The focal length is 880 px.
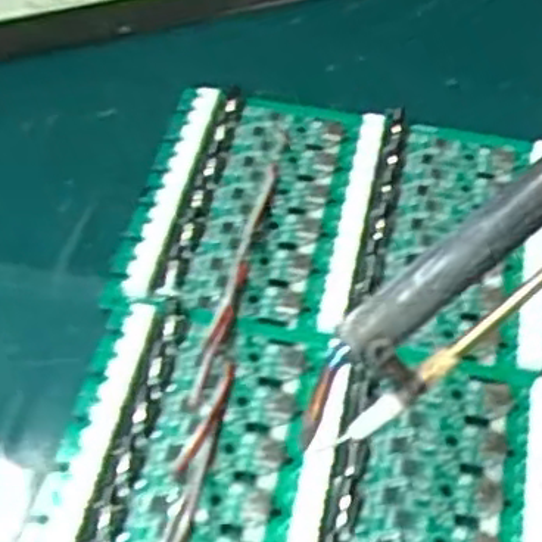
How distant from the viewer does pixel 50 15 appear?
0.353 m

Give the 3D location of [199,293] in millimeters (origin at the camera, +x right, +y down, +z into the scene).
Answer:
(-23, 8, 288)

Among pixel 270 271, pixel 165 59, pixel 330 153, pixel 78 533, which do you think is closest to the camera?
pixel 78 533

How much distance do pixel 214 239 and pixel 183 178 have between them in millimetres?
29

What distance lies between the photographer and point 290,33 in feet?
1.235

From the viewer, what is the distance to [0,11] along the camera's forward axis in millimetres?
349

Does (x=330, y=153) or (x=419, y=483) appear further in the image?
(x=330, y=153)

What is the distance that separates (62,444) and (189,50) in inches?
7.06

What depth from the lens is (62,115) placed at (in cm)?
34.1

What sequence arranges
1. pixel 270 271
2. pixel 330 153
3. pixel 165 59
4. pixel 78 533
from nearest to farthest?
pixel 78 533 < pixel 270 271 < pixel 330 153 < pixel 165 59

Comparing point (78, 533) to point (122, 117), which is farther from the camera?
point (122, 117)

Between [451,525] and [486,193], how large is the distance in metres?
0.127

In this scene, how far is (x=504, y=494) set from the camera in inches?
9.74

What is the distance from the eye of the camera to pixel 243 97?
34.3 cm

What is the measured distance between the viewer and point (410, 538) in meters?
0.238

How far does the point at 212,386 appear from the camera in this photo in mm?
268

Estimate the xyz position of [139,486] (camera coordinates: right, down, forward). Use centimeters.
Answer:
(-3.7, 6.1, 24.7)

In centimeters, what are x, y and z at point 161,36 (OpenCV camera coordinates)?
(-4.5, -9.6, 36.9)

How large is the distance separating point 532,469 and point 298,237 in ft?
0.357

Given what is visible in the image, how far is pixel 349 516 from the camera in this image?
0.793ft

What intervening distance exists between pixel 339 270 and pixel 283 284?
0.062 feet

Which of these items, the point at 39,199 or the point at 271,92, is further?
the point at 271,92

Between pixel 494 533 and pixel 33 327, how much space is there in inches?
6.13
